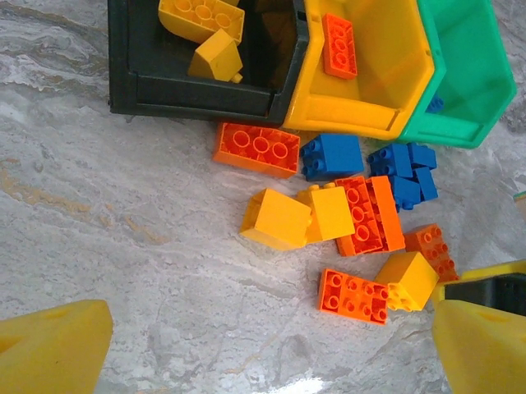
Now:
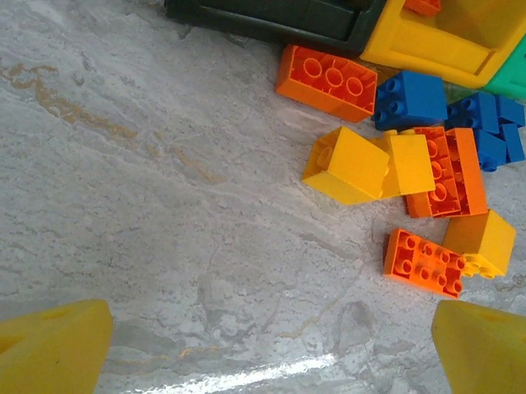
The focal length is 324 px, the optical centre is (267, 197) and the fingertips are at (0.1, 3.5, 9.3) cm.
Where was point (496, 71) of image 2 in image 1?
[404, 125]
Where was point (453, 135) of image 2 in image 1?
[371, 183]
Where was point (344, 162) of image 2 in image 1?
[269, 218]
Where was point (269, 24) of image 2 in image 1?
[200, 110]
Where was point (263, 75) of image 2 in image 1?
[201, 146]
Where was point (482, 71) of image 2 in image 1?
[391, 126]
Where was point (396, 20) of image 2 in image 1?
[308, 96]
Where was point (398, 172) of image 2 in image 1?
[319, 222]
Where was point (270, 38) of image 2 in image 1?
[202, 119]
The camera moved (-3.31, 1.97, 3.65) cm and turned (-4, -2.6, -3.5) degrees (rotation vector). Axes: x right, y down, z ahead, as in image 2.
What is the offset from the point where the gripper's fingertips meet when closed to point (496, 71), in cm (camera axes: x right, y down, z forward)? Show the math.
Match in image 1: (404, 125)
Lens distortion: small
Corrected for the turn = (404, 125) rotated by (4, 2.6, 3.5) degrees = (429, 108)
Shift in x = 429 − 496 = -67 px
Pixels from centre = 429 − 267 = 162 px
Depth = (focal length × move right − pixels from centre × move ahead) / shift = (324 × (-3.31) − 162 × 3.65) / (-67) = (-1072.44 − 591.3) / (-67) = -1663.74 / (-67) = 24.8 cm
Right of the camera ≈ 17.8 cm
Down from the camera ≈ -9.9 cm
Offset = (right, down, depth) − fingertips = (17.8, -9.9, 24.8) − (0.1, 3.5, 9.3) = (17.7, -13.4, 15.5) cm
Between the fingers? no
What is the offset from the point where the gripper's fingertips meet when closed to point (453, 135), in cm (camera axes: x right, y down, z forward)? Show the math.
Match in image 1: (371, 183)
Lens distortion: small
Corrected for the turn = (371, 183) rotated by (4, 2.6, 3.5) degrees = (389, 167)
Shift in x = 389 − 453 = -64 px
Pixels from centre = 389 − 267 = 122 px
Depth = (focal length × move right − pixels from centre × move ahead) / shift = (324 × (-3.31) − 122 × 3.65) / (-64) = (-1072.44 − 445.3) / (-64) = -1517.74 / (-64) = 23.7 cm
Right of the camera ≈ 13.8 cm
Down from the camera ≈ -4.6 cm
Offset = (right, down, depth) − fingertips = (13.8, -4.6, 23.7) − (0.1, 3.5, 9.3) = (13.7, -8.1, 14.4) cm
Between the fingers? no
